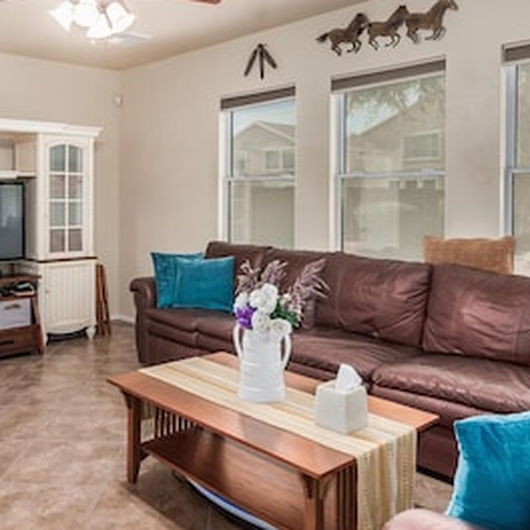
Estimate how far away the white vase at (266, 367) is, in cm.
249.6
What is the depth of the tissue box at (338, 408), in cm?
218.0
